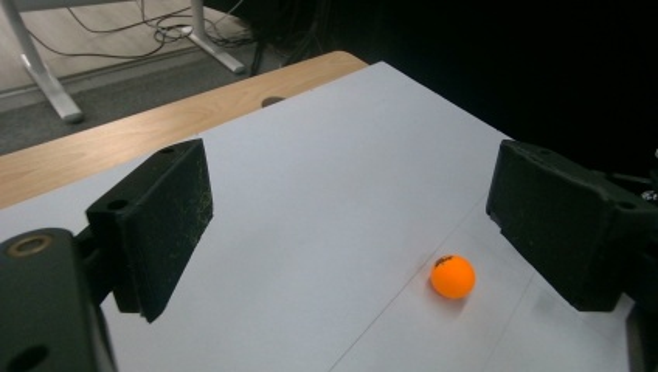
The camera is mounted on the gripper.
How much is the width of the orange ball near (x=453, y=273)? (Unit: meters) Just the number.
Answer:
0.037
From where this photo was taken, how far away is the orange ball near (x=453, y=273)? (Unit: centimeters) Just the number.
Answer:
30.4
